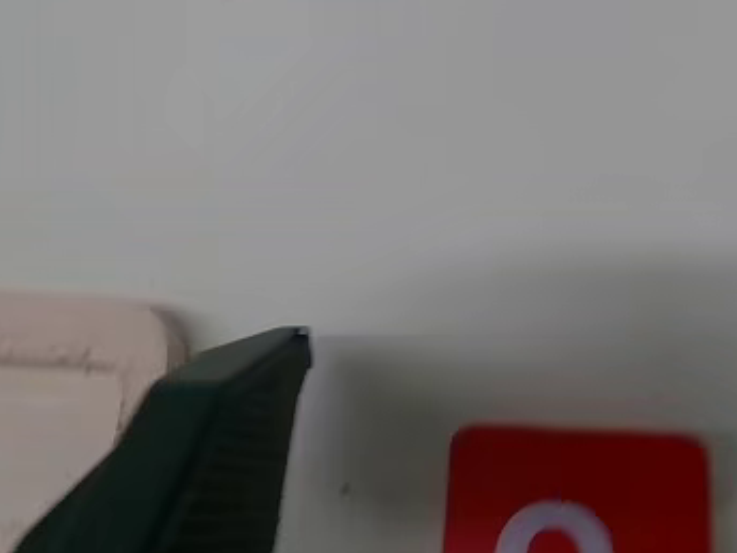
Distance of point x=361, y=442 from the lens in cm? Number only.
11.5
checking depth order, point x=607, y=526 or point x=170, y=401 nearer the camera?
point x=170, y=401
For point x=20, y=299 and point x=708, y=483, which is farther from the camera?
point x=20, y=299
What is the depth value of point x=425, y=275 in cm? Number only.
12.2
